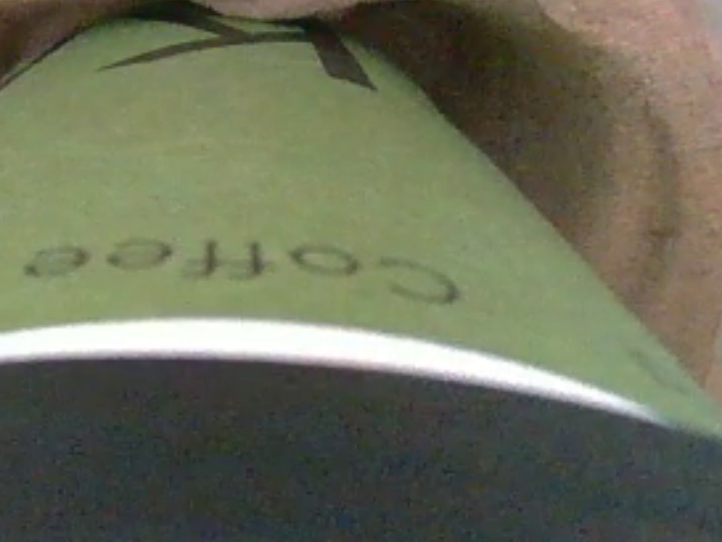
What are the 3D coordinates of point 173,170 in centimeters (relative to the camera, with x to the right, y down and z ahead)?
(-1.3, -0.7, 7.2)

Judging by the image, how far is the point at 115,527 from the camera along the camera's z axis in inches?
1.58

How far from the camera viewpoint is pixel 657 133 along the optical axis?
11.5 cm

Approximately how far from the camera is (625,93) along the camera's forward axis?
0.11m

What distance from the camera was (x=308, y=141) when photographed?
0.260ft

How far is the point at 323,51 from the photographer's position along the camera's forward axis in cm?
10.7

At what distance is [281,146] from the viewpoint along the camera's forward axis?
0.08 meters

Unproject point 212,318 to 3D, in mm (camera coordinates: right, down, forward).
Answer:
(-8, 2, 53)

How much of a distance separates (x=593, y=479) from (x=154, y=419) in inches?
0.76

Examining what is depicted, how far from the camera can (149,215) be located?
0.212 feet

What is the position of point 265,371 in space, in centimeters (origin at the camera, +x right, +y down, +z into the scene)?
(-0.5, 0.5, 4.9)

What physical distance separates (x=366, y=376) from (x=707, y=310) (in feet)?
0.28

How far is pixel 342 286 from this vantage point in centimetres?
5.8

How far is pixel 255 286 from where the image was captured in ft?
0.19

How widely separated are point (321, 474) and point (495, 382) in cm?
1.2
